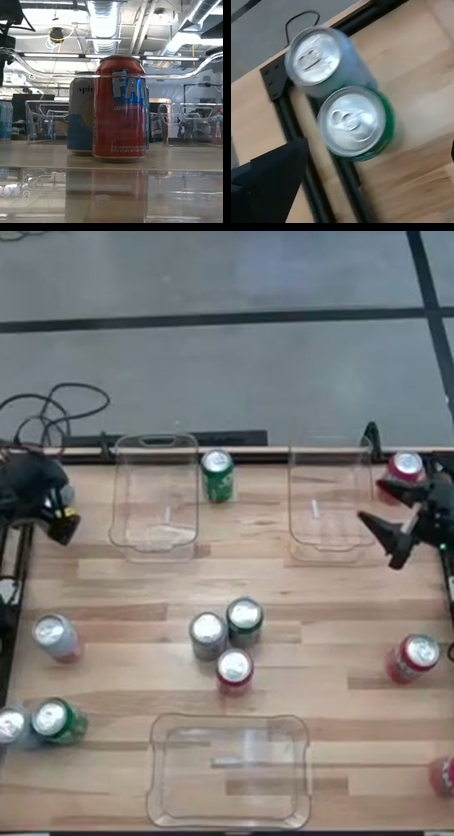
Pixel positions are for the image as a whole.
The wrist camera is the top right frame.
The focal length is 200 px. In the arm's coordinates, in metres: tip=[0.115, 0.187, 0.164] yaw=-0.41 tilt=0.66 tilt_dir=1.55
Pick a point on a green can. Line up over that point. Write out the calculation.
Green can: at (355, 121)
Where the gripper would land: (406, 158)
Offset right in the image ~ -0.029 m
Offset up in the image ~ 0.026 m
Image right, in the arm's axes = (cos(yaw), sin(yaw)) = (cos(-0.41), sin(-0.41)) = (0.917, -0.399)
Image up, in the arm's axes = (-sin(yaw), cos(yaw)) = (0.399, 0.917)
Move = offset right * image right + offset up * image up = -0.029 * (0.917, -0.399) + 0.026 * (0.399, 0.917) = (-0.016, 0.035) m
Goal = tip + move = (0.115, 0.187) + (-0.016, 0.035) = (0.099, 0.222) m
Length of the move = sqrt((-0.016)**2 + 0.035**2) = 0.038 m
Already lined up (within 0.02 m)? 0.038 >= 0.02, so no
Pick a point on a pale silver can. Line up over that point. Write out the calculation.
Pale silver can: at (314, 59)
Where the gripper would land: (406, 158)
Offset right in the image ~ -0.065 m
Offset up in the image ~ 0.083 m
Image right, in the arm's axes = (cos(yaw), sin(yaw)) = (cos(-0.41), sin(-0.41)) = (0.917, -0.399)
Image up, in the arm's axes = (-sin(yaw), cos(yaw)) = (0.399, 0.917)
Move = offset right * image right + offset up * image up = -0.065 * (0.917, -0.399) + 0.083 * (0.399, 0.917) = (-0.026, 0.102) m
Goal = tip + move = (0.115, 0.187) + (-0.026, 0.102) = (0.089, 0.289) m
Length of the move = sqrt((-0.026)**2 + 0.102**2) = 0.105 m
Already lined up (within 0.02 m)? 0.105 >= 0.02, so no
